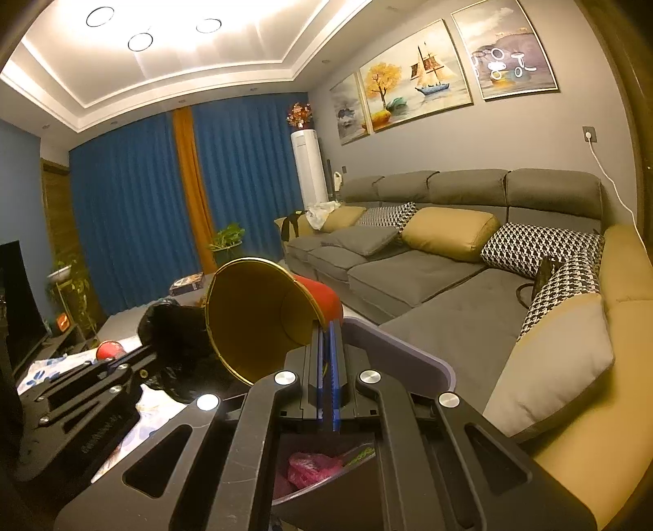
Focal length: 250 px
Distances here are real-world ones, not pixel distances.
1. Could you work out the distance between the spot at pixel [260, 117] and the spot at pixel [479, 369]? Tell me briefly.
About 373 centimeters.
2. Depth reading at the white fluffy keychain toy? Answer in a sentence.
I'd need a view that shows the white fluffy keychain toy, and this one doesn't.
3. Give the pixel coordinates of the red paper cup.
[265, 314]
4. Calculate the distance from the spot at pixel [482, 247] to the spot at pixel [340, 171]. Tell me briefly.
It's about 243 centimeters.
